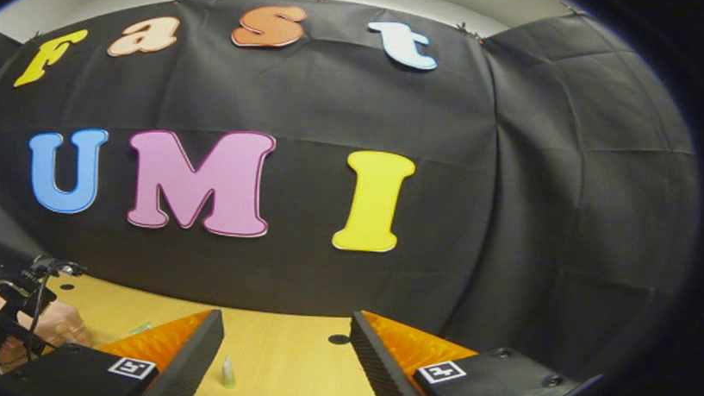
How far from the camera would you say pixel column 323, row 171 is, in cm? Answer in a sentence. The z-distance from the camera to pixel column 323, row 171 is 58.0 centimetres.
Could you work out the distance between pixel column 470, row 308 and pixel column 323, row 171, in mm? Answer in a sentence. distance from pixel column 470, row 308 to pixel column 323, row 171 is roughly 648 millimetres
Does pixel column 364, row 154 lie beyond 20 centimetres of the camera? Yes
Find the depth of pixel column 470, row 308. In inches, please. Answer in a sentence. The z-distance from the camera to pixel column 470, row 308 is 27.0 inches.
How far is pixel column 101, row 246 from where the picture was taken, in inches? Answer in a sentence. In this image, the depth of pixel column 101, row 246 is roughly 18.9 inches.
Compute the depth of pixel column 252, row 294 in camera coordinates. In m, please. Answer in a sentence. From the lens, pixel column 252, row 294 is about 0.612 metres away.
